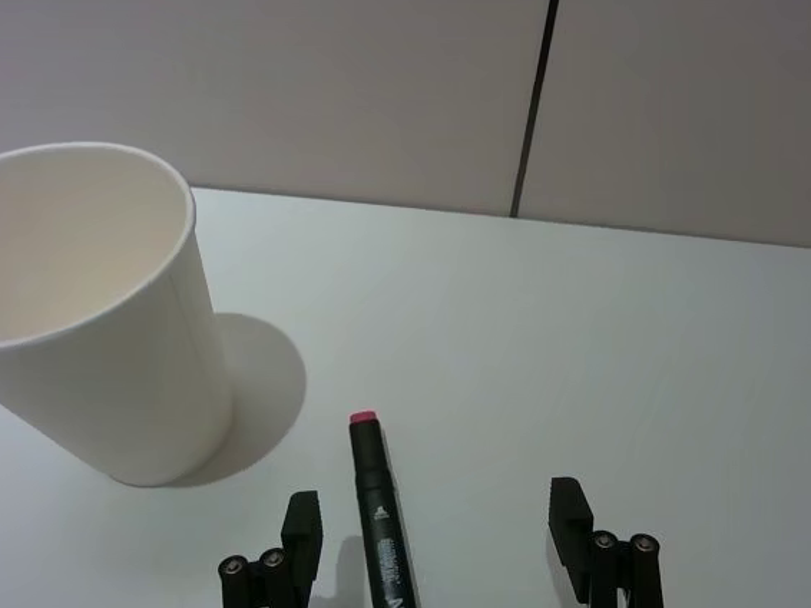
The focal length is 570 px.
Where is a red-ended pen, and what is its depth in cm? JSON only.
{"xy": [383, 526], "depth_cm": 21.9}
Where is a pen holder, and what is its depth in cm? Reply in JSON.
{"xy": [89, 320], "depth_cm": 15.1}
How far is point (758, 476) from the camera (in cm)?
25.8
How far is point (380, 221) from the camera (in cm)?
34.9
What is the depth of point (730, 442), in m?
0.268
